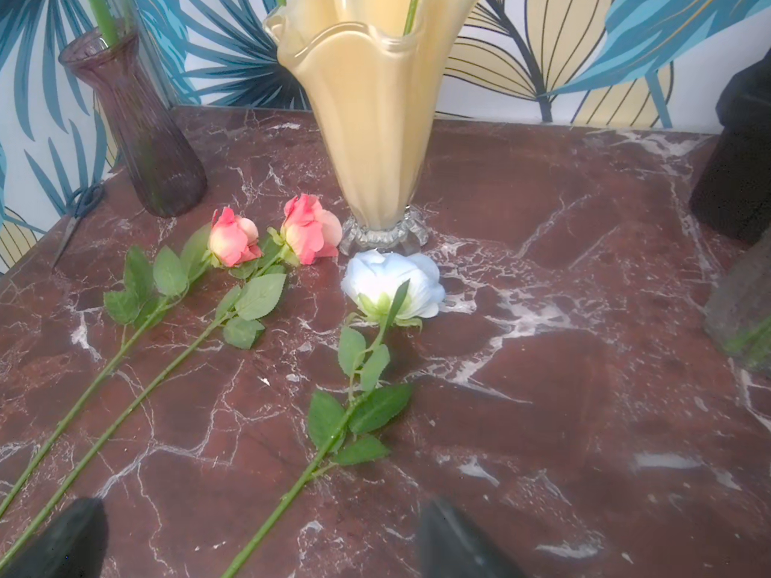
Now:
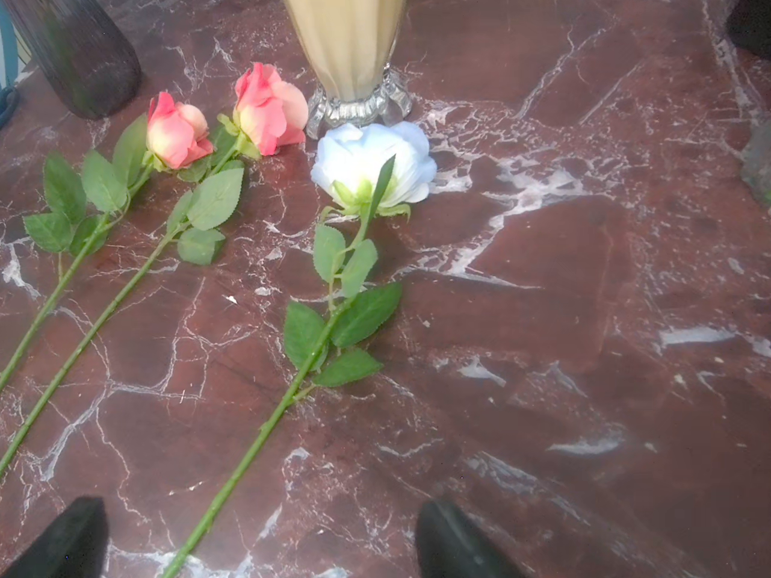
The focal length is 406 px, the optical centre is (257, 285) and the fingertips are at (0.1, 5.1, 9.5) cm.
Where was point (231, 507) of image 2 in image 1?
[249, 568]
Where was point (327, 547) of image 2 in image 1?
out of view
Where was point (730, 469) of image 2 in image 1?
out of view
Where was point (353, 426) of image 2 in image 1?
[363, 507]
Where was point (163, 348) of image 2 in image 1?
[202, 417]
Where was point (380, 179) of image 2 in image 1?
[396, 296]
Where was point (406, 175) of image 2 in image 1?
[419, 295]
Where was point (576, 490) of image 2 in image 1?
out of view
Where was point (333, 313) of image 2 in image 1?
[352, 404]
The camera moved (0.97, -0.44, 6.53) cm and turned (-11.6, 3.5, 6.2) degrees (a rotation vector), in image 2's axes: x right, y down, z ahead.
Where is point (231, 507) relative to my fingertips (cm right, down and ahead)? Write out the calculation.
In image 1: (249, 568)
Lens distortion: small, but non-square pixels can throw off triangulation
Depth ~ 26.5 cm
Right of the camera ~ -1.7 cm
Down from the camera ~ 13.5 cm
From the fingertips = (right, down, depth) - fingertips = (-1.7, 13.5, 26.5) - (0.1, 5.1, 9.5) = (-1.8, 8.4, 17.0) cm
Would the fingertips close on that exact spot? no
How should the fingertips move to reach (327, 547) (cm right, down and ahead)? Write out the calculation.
In image 1: out of view, so can't triangulate
Depth ~ 24.1 cm
Right of the camera ~ 4.2 cm
Down from the camera ~ 14.5 cm
From the fingertips = (right, down, depth) - fingertips = (4.2, 14.5, 24.1) - (0.1, 5.1, 9.5) = (4.1, 9.4, 14.6) cm
Would the fingertips close on that exact spot? no
